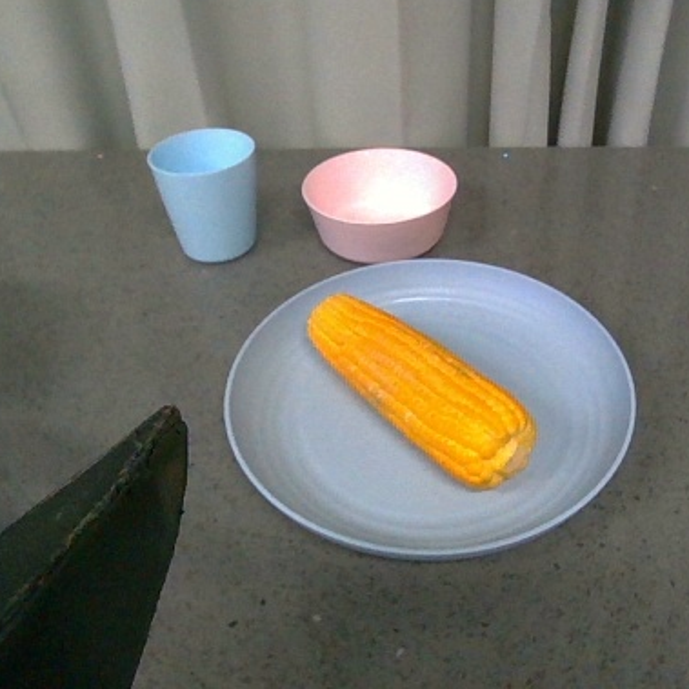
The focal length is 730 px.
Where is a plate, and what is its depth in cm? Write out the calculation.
Location: (317, 451)
Opposite edges: (224, 409), (635, 409)
Apparent size = 635 - 224 = 411 px
Real size ~ 21.4 cm
Depth = focal length * real size / apparent size = 730 * 21.4 / 411 = 38.0 cm
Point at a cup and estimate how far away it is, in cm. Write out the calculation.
Location: (215, 235)
Opposite edges: (201, 129), (201, 260)
Apparent size = 260 - 129 = 131 px
Real size ~ 10.1 cm
Depth = focal length * real size / apparent size = 730 * 10.1 / 131 = 56.3 cm
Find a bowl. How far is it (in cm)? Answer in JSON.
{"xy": [380, 202], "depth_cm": 60.6}
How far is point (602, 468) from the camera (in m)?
0.352
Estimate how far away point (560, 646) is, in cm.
30.3
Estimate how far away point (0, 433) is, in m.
0.405
